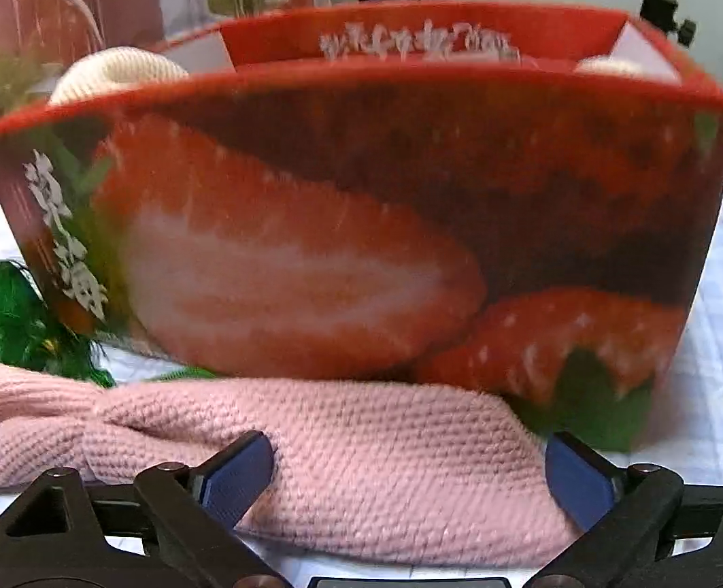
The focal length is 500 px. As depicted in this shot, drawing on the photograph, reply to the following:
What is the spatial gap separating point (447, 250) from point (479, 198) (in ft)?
0.061

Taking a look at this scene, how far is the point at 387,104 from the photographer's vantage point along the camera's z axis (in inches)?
4.62

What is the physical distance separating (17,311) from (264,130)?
173mm

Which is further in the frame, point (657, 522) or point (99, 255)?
point (99, 255)

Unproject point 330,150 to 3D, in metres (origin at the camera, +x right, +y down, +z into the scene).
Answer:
(-0.009, -0.038, 0.131)

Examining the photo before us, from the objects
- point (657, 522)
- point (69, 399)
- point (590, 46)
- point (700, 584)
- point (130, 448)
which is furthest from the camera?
point (590, 46)

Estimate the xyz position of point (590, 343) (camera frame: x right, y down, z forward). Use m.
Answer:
(0.066, 0.014, 0.137)

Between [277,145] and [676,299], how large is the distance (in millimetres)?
117

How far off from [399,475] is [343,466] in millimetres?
18

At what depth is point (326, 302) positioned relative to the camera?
165 millimetres

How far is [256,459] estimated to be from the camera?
4.96 inches

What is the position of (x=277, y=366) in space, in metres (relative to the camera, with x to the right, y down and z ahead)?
(-0.033, 0.028, 0.197)

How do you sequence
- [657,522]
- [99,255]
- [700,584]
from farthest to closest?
1. [99,255]
2. [657,522]
3. [700,584]

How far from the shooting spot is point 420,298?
0.150 m

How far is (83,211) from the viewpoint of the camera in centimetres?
18.7

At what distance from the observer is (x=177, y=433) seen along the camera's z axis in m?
0.158

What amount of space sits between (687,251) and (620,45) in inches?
7.98

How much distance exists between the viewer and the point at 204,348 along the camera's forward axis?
0.688 feet

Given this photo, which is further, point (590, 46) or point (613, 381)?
point (590, 46)

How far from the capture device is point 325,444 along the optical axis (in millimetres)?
157

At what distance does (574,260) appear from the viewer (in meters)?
0.124

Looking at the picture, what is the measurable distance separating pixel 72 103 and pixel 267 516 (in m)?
0.158
